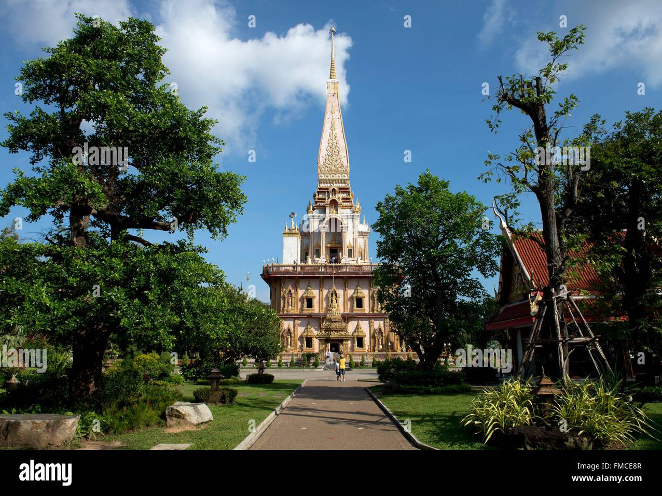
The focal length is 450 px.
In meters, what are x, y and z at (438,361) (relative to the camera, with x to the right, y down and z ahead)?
(6.18, 6.52, 26.12)

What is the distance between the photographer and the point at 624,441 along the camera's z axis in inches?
363

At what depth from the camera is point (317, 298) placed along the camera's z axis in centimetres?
5569

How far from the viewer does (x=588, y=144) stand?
1256 cm

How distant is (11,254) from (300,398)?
1309 centimetres

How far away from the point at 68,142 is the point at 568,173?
14.4 m

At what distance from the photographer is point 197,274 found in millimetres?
12246

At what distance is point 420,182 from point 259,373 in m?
16.0

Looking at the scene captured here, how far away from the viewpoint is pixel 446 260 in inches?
919

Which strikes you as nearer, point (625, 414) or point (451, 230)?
point (625, 414)

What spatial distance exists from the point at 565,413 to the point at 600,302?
8.36 m

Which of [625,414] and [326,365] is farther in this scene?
[326,365]

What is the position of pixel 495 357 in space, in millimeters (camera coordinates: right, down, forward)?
(10959, 7344, 30372)

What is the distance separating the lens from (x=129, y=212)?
13.6m

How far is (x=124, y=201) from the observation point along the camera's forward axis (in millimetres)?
13712

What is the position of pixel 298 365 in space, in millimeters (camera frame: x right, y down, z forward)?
(-3548, 12885, 49745)

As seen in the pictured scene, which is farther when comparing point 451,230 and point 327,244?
point 327,244

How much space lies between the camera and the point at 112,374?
1561cm

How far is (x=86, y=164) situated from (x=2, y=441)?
7636 mm

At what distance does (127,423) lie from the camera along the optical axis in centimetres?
1163

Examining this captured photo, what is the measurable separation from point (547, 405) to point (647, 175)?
30.2 ft

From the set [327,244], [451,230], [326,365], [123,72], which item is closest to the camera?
[123,72]

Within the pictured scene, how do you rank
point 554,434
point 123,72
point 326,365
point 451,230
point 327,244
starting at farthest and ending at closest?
point 327,244
point 326,365
point 451,230
point 123,72
point 554,434
